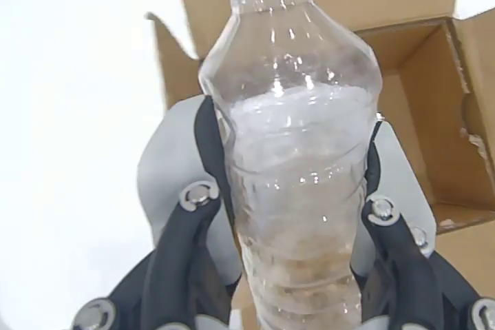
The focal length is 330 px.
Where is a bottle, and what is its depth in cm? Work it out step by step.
Location: (294, 85)
Edges: (221, 134), (377, 97)
Size in pixels = √((377 − 221)² + (134 − 97)²) = 160 px
Physical size ≈ 5.7 cm
Depth = focal length × physical size ÷ size in pixels = 330 × 5.7 ÷ 160 = 11.8 cm
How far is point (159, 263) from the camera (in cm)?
7.7
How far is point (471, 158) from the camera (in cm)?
39.2
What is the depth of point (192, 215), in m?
0.090
